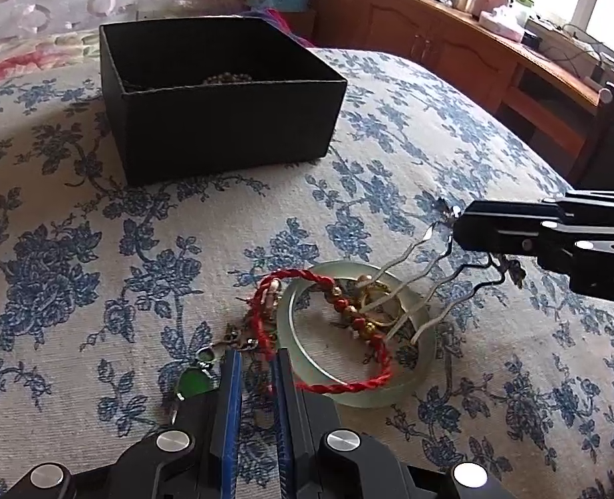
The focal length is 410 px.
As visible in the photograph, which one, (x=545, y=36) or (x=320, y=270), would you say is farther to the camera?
(x=545, y=36)

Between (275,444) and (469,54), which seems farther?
(469,54)

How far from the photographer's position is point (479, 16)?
1.239 m

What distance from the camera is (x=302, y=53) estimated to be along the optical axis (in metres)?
0.253

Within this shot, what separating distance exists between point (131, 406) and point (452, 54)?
5.006 ft

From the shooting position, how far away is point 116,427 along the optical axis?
121 mm

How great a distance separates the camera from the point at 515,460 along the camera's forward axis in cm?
14.6

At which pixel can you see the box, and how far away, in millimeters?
[218, 99], 191 millimeters

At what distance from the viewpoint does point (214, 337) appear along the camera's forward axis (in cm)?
15.7

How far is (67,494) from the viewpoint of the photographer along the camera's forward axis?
5.6 centimetres

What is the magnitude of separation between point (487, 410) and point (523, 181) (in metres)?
0.240

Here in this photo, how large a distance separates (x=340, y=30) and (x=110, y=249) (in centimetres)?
185.2

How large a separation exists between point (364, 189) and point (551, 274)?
143mm

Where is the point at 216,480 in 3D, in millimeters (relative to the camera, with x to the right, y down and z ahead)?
(-16, 44, 68)

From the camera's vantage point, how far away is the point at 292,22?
171.6 centimetres

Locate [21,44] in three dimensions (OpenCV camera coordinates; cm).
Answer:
(-88.2, -67.2, 94.7)

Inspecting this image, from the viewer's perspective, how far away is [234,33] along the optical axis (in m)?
0.285

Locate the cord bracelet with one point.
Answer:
[317, 332]

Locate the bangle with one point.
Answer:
[352,386]
